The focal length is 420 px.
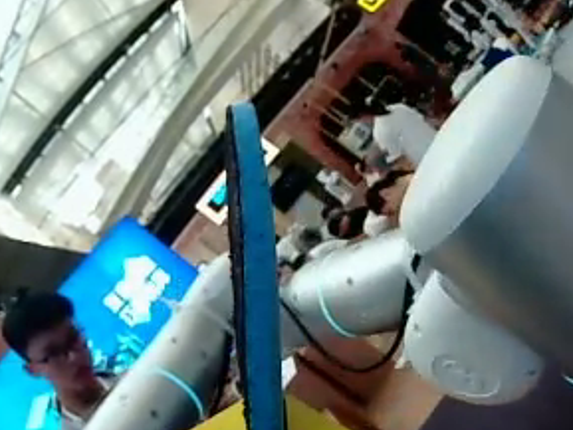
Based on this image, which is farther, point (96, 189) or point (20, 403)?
point (96, 189)

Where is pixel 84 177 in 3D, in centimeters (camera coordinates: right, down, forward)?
(-305.6, -61.3, 581.4)

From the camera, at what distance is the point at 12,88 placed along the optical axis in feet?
14.18

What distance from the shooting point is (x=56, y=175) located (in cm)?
549.2

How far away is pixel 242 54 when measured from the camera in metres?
6.39

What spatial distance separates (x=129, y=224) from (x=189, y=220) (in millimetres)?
6009

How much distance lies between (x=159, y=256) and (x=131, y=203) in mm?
5311

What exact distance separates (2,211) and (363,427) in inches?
201.56

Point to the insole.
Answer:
(254, 254)

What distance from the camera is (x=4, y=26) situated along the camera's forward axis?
3.87 m

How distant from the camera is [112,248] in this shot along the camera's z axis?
4.777 ft

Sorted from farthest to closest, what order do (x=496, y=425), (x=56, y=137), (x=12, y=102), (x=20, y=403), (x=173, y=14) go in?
(x=173, y=14)
(x=56, y=137)
(x=12, y=102)
(x=20, y=403)
(x=496, y=425)

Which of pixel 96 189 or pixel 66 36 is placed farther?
pixel 96 189

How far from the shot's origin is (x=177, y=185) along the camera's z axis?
7116 millimetres

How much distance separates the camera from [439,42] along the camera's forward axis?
18.395ft

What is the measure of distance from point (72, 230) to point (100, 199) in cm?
66.7

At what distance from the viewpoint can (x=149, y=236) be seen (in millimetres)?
1518

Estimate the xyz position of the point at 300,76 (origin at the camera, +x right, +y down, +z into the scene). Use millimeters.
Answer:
(262, -2519, 7291)
